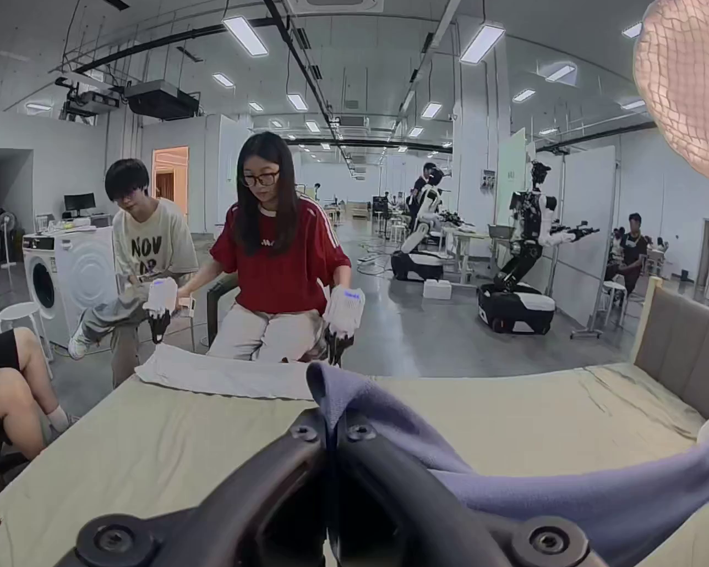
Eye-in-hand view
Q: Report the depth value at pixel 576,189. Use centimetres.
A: Pixel 576,189 sits about 264.0 cm away.
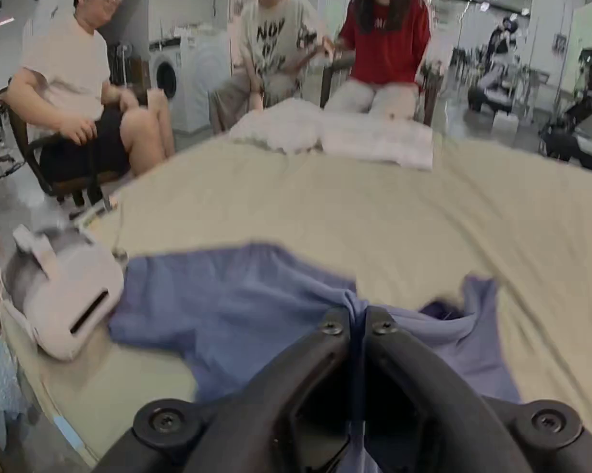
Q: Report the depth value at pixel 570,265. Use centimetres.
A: Pixel 570,265 sits about 33.2 cm away.
